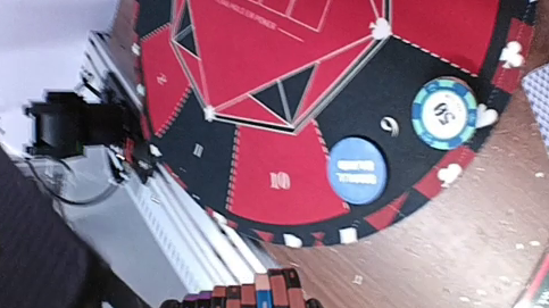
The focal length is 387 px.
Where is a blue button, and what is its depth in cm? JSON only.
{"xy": [358, 171], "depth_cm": 26.4}
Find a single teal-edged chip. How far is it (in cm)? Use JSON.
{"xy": [446, 113], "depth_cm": 19.7}
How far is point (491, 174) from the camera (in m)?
0.197
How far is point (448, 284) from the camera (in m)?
0.213
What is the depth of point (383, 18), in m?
0.250
